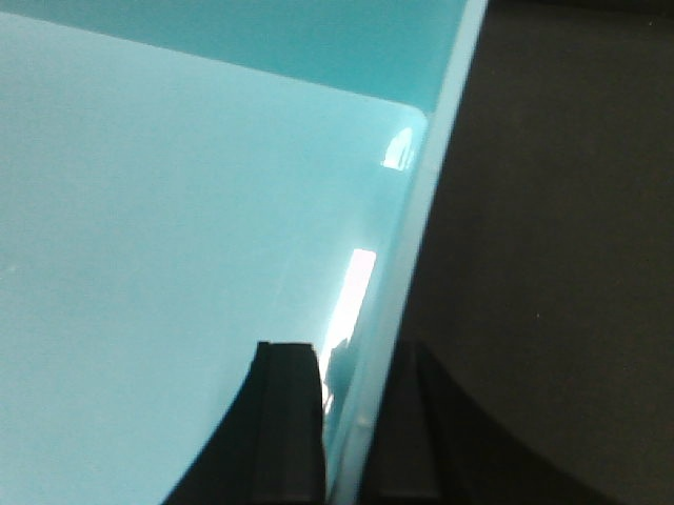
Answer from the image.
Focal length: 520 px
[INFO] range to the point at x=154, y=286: 20 cm.
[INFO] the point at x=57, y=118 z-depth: 22 cm.
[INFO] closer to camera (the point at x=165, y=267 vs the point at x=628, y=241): The point at x=165, y=267.
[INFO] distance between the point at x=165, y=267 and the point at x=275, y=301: 4 cm.
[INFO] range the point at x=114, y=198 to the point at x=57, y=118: 4 cm.
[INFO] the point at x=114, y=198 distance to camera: 21 cm.
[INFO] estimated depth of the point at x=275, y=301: 20 cm.
